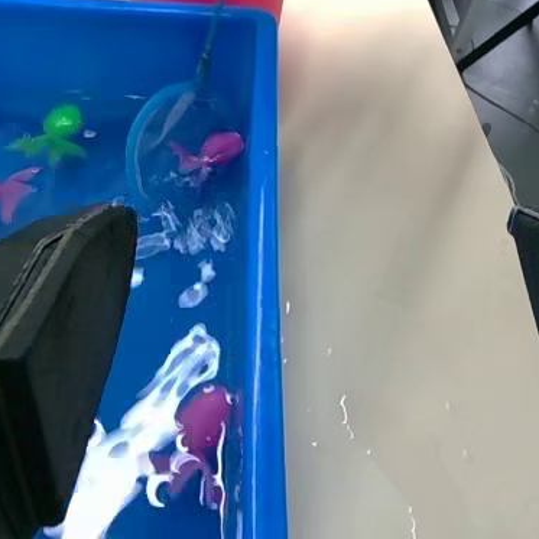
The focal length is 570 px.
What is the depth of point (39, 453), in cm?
6.3
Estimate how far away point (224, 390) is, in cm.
19.7
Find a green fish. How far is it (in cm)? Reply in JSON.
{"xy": [64, 123], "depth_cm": 26.9}
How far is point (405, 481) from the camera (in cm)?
19.4
